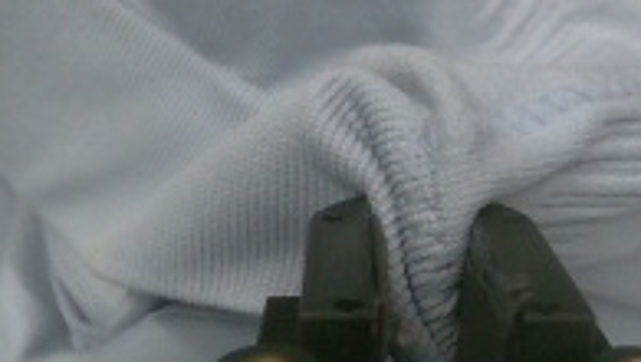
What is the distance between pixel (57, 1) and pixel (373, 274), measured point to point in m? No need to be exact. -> About 0.11m.
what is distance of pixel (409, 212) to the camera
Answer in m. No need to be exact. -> About 0.09m.
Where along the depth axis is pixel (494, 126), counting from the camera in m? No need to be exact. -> About 0.09m.
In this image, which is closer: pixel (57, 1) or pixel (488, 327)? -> Pixel (488, 327).
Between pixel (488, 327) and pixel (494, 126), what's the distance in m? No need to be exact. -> About 0.03m.
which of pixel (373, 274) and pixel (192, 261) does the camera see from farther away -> Pixel (192, 261).
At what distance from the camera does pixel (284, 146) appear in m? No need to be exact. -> About 0.10m.
